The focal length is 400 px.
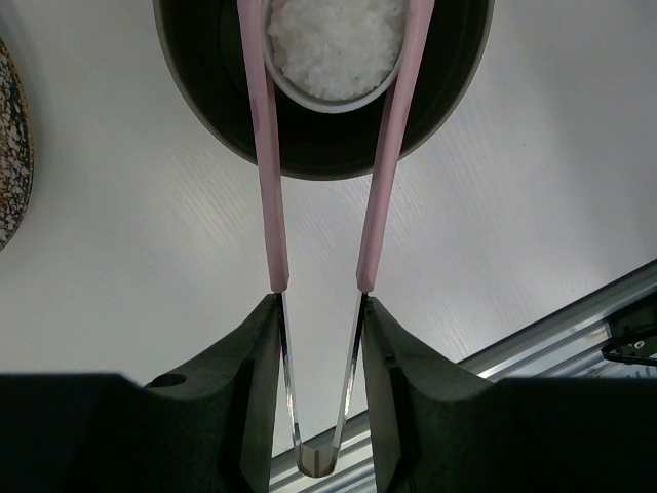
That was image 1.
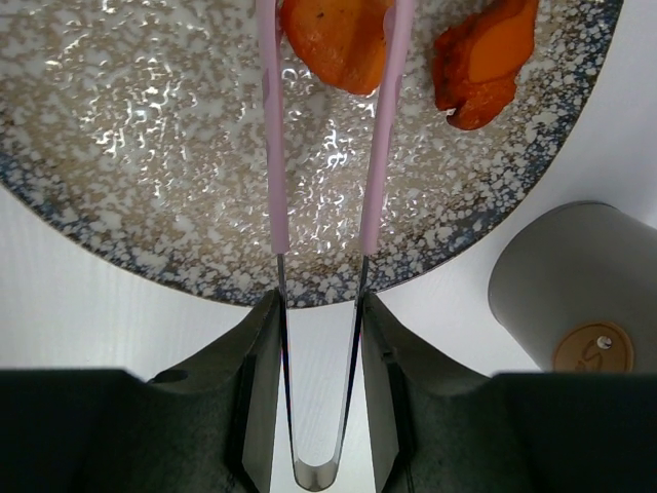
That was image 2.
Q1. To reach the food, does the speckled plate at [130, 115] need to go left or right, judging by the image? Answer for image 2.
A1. right

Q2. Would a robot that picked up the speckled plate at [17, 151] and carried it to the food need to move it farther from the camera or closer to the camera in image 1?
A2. closer

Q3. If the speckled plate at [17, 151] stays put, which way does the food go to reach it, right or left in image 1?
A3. left

